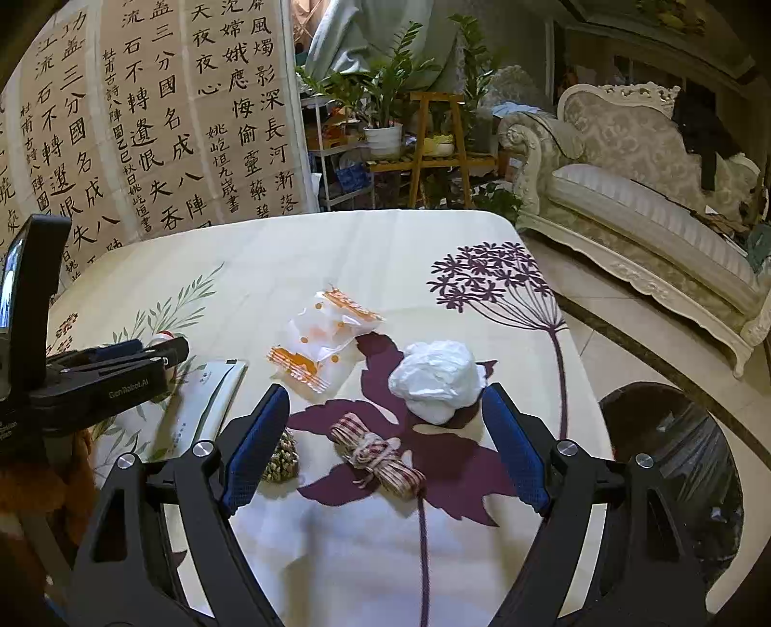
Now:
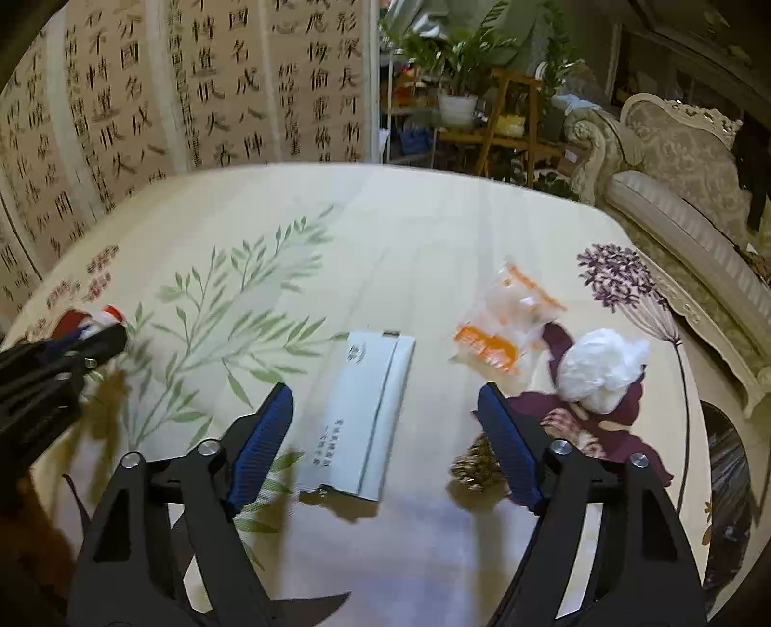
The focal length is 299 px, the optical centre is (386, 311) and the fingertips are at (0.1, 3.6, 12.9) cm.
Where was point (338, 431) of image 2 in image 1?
[177, 442]
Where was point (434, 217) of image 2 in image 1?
[298, 258]
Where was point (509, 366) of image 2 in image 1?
[309, 378]
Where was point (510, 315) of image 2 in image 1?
[313, 334]
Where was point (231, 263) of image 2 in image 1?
[147, 321]
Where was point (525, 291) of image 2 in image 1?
[335, 310]
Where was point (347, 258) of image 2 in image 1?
[221, 305]
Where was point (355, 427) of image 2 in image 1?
[185, 439]
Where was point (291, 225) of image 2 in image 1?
[190, 285]
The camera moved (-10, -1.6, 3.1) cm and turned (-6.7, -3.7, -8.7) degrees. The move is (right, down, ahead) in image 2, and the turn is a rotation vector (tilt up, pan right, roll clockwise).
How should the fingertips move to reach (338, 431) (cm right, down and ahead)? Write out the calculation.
Same point in image 1: (177, 442)
Lens distortion: too large to triangulate
Depth by eye ≈ 12.1 cm
Right of the camera ≈ -2.1 cm
Down from the camera ≈ 5.2 cm
Offset = (right, down, depth) − fingertips = (-2.1, 5.2, 12.1) − (0.1, 3.6, 12.9) = (-2.2, 1.6, -0.8) cm
Would the fingertips close on that exact spot? maybe
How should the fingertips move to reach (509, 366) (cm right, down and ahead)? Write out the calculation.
Same point in image 1: (309, 378)
Lens distortion: small
Without the rotation = (309, 378) rotated by (6.7, 3.7, 8.7) degrees = (324, 331)
Disparity in x = 324 − 509 = -185 px
Pixels from centre = 324 − 386 = -62 px
Depth = (focal length × move right − pixels from centre × move ahead) / disparity = (299 × (-10) − (-62) × 3.1) / (-185) = (-2990 − (-192.2)) / (-185) = -2797.8 / (-185) = 15.1 cm
Right of the camera ≈ 6.7 cm
Down from the camera ≈ 3.0 cm
Offset = (right, down, depth) − fingertips = (6.7, 3.0, 15.1) − (0.1, 3.6, 12.9) = (6.6, -0.6, 2.2) cm
Would the fingertips close on that exact spot? no
